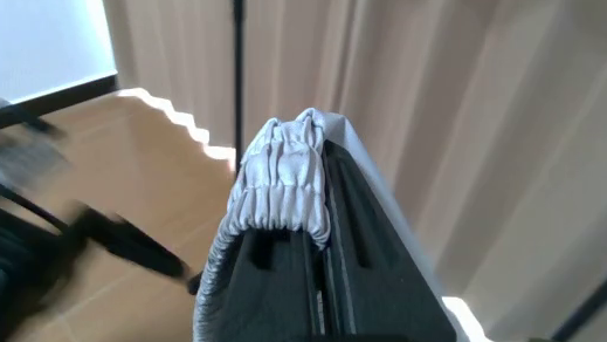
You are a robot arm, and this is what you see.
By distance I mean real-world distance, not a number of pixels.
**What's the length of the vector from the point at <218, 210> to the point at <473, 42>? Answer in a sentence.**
They're about 0.89 m apart.

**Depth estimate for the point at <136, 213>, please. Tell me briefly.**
Maybe 1.23 m.

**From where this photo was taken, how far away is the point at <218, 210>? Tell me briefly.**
1.27 m, roughly.

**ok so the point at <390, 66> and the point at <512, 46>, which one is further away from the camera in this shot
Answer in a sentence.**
The point at <390, 66> is deeper.

